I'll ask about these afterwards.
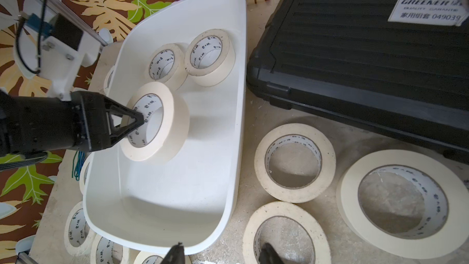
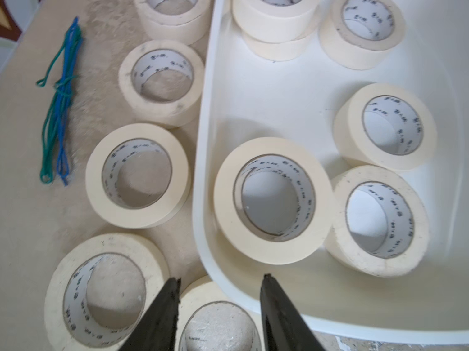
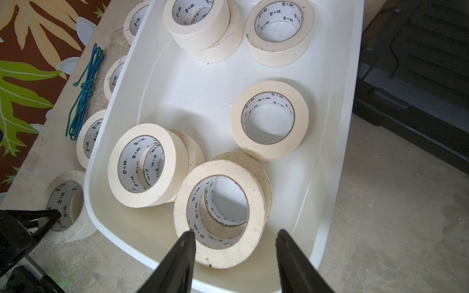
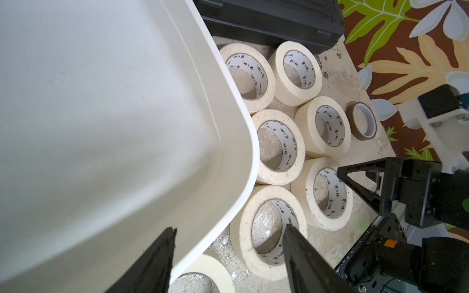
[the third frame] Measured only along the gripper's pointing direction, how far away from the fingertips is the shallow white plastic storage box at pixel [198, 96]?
Approximately 27.5 cm.
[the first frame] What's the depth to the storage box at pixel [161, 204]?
Approximately 37.9 cm.
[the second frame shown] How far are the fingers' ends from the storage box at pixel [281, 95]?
Approximately 28.3 cm.
